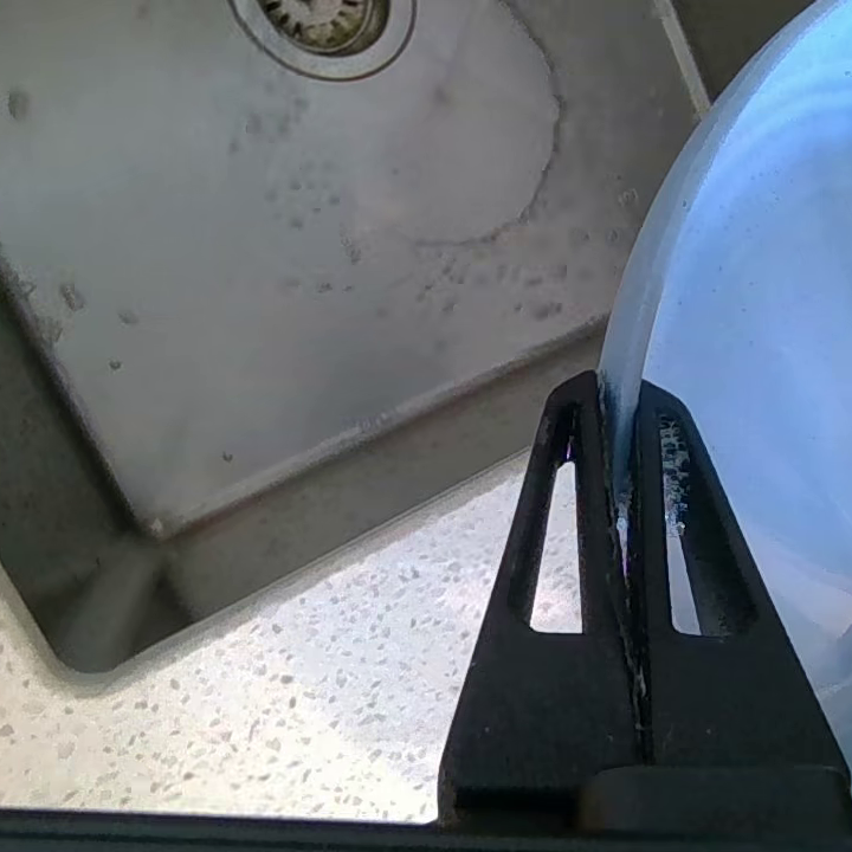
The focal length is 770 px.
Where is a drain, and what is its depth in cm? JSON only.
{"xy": [336, 39], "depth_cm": 48.8}
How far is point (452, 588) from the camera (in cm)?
29.4
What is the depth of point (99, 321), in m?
0.433
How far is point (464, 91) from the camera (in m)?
0.522
